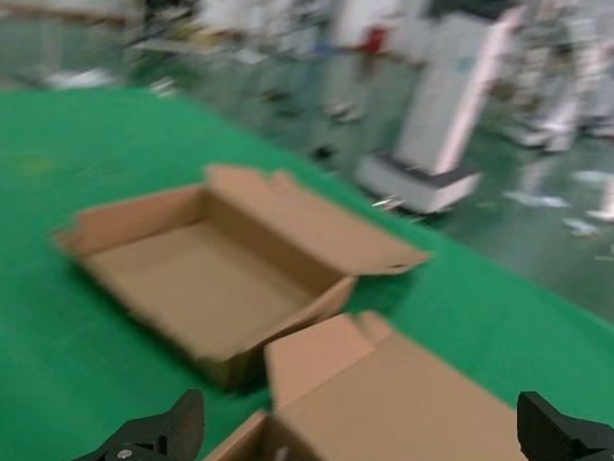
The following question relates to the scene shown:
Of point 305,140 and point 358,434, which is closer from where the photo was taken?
point 358,434

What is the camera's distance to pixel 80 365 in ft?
1.251

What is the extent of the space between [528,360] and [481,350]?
6.3 centimetres

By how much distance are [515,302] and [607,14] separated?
631.2cm

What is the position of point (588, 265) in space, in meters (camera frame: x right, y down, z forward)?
(1.770, 0.220, 2.723)

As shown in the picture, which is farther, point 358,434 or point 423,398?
point 423,398

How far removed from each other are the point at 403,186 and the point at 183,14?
3371mm

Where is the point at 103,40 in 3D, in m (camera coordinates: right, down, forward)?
(-2.118, -1.981, 4.653)

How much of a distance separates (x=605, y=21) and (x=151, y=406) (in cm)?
674.4

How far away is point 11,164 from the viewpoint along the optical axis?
0.638 metres

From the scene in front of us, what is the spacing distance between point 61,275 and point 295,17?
5.993m

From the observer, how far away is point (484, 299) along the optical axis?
617 millimetres

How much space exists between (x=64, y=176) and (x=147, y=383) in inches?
15.62

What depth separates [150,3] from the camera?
4.299 meters

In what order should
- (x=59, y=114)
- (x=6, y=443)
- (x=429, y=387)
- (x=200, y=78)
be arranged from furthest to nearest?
(x=200, y=78) > (x=59, y=114) > (x=429, y=387) > (x=6, y=443)

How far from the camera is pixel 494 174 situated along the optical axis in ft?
12.689

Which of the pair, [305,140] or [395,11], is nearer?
[305,140]

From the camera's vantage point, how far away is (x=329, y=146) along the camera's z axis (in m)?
3.569

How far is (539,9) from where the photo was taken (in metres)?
2.415

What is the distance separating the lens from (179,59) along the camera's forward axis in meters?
4.750

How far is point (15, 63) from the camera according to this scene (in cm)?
344.7

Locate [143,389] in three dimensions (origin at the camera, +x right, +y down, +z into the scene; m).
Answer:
(-0.133, 0.130, 0.373)

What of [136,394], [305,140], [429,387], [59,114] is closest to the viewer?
[136,394]
